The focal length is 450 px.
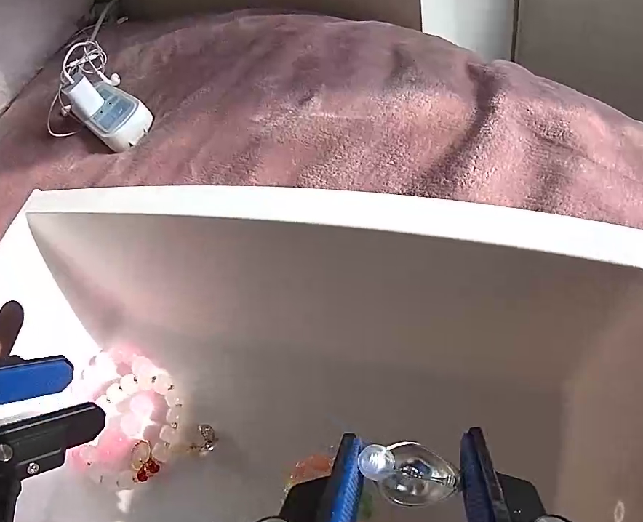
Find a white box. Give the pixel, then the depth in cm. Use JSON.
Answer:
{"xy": [340, 210], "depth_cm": 13.5}

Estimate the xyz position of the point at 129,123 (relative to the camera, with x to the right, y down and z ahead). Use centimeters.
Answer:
(-18.9, -13.5, 39.2)

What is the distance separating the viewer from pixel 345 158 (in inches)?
11.09

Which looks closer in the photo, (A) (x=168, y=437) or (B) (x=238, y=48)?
(A) (x=168, y=437)

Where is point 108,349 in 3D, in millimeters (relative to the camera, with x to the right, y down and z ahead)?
(-139, 50, 261)

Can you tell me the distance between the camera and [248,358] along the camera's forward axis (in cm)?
22.7

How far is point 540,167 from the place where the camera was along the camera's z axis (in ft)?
0.811

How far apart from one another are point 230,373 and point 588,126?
280mm

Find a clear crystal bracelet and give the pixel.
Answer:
[409, 472]

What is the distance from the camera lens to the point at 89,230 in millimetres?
191

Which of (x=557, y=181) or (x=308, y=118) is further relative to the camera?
(x=308, y=118)

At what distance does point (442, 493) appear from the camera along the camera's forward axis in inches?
4.04

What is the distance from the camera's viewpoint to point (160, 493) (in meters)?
0.198

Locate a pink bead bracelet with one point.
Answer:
(137, 399)

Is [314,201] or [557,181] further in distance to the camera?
[557,181]

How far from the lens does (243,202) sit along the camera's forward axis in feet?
0.489

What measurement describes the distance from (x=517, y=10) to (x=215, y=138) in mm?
622

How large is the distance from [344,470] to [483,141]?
22.7cm

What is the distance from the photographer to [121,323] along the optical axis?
0.858 feet

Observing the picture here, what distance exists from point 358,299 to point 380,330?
0.021 meters
